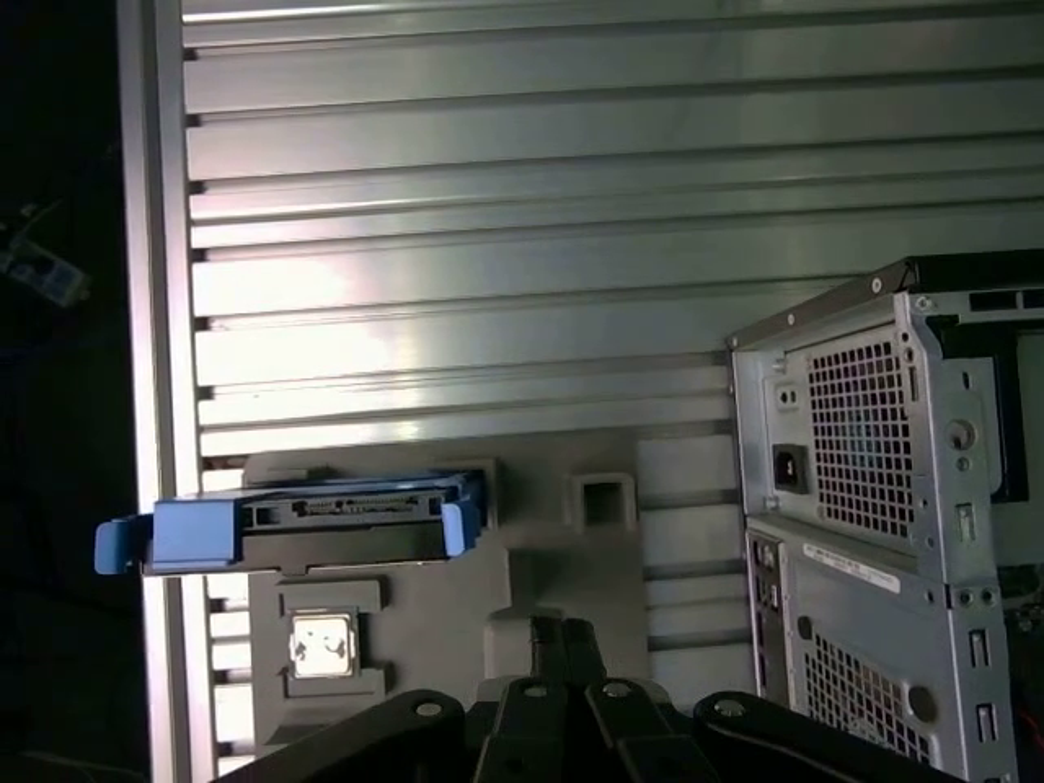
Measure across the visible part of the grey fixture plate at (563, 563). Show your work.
Actual span ≈ 21.6 cm
Edges: (251, 601), (641, 574)
Span in pixels = √((641 - 251)² + (601 - 574)²) = 391 px
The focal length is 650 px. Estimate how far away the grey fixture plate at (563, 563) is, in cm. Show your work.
Depth = focal length · actual span / span in pixels = 650 · 21.6 / 391 = 35.9 cm
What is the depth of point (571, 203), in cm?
37.5
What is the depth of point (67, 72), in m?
1.20
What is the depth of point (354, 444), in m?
0.36
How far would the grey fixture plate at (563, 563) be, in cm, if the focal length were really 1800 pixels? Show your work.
Depth = focal length · actual span / span in pixels = 1800 · 21.6 / 391 = 99.4 cm
